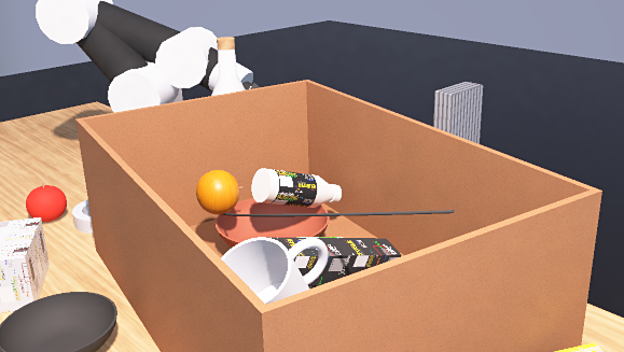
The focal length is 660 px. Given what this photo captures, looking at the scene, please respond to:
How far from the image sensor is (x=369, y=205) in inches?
41.98

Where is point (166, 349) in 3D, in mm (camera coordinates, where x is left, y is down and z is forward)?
(171, 204, 786)

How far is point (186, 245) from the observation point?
0.626 meters

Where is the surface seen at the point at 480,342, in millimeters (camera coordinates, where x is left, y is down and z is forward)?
(-166, 165, 655)

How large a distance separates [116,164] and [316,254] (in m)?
0.266

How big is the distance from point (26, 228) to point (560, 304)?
725mm

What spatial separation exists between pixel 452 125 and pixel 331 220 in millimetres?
1822

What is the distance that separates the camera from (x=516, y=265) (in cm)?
64.7

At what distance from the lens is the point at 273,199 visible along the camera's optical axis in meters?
0.990

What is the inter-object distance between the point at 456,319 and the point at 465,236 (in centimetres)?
8.3

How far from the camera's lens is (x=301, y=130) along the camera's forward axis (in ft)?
3.874

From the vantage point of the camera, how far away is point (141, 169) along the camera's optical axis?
1.046 metres

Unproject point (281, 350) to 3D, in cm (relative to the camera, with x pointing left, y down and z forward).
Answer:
(2.3, 13.6, 52.0)

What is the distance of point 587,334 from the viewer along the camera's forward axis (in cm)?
82.2

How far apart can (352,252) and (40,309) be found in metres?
0.408

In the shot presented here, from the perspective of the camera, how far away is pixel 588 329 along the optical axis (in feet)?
2.722

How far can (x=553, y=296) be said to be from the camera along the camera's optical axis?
69.9 centimetres
